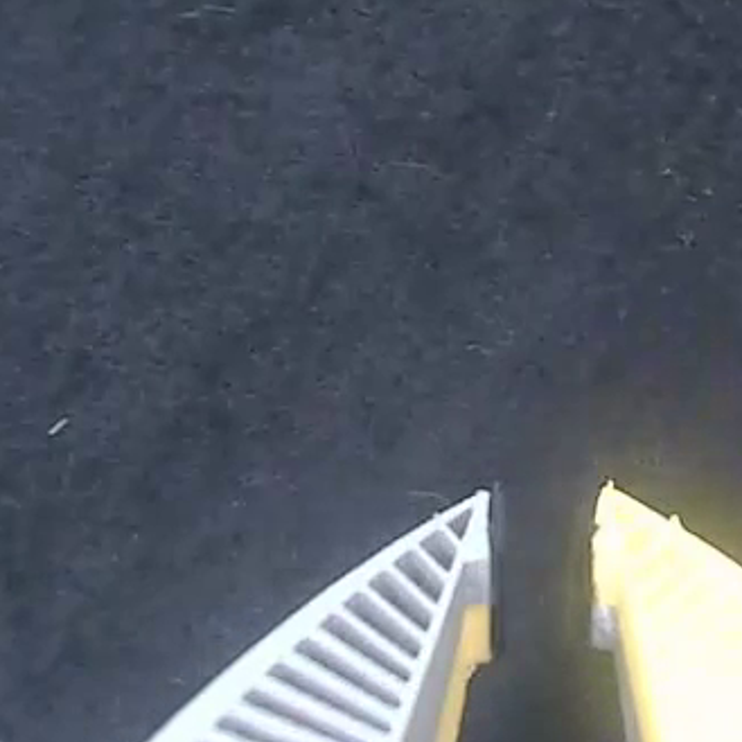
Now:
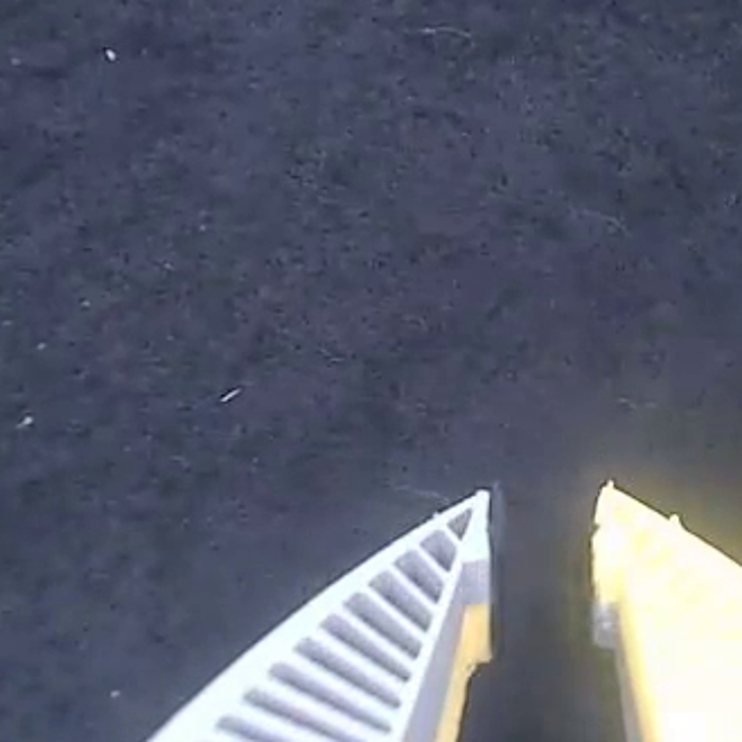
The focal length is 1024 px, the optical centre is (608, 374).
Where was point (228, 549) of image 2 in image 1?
[87, 578]
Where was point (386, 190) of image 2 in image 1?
[181, 185]
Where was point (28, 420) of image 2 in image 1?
out of view
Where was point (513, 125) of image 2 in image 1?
[302, 91]
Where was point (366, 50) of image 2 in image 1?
[131, 48]
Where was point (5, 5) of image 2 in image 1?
out of view
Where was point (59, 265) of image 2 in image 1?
out of view
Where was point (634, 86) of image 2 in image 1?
[425, 25]
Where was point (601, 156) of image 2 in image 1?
[403, 104]
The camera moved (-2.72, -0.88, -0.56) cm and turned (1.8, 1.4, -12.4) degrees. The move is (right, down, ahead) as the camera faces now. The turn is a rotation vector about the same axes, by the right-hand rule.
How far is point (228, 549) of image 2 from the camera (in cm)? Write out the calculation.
In image 1: (87, 578)
Lens distortion: small
Corrected for the turn = (87, 578) rotated by (-1.8, -1.4, 12.4) degrees = (17, 492)
Parallax in x = 17 - 228 = -211 px
Pixels from centre = 17 - 608 = -591 px
Depth = (focal length · move right - pixels from centre · move ahead) / parallax = (1024 · (-2.72) - (-591) · (-0.56)) / (-211) = (-2785.28 - 330.96) / (-211) = -3116.24 / (-211) = 14.8 cm
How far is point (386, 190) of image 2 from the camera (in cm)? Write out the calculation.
In image 1: (181, 185)
Lens distortion: small
Corrected for the turn = (181, 185) rotated by (-1.8, -1.4, 12.4) degrees = (202, 126)
Parallax in x = 202 - 386 = -184 px
Pixels from centre = 202 - 608 = -406 px
Depth = (focal length · move right - pixels from centre · move ahead) / parallax = (1024 · (-2.72) - (-406) · (-0.56)) / (-184) = (-2785.28 - 227.36) / (-184) = -3012.64 / (-184) = 16.4 cm
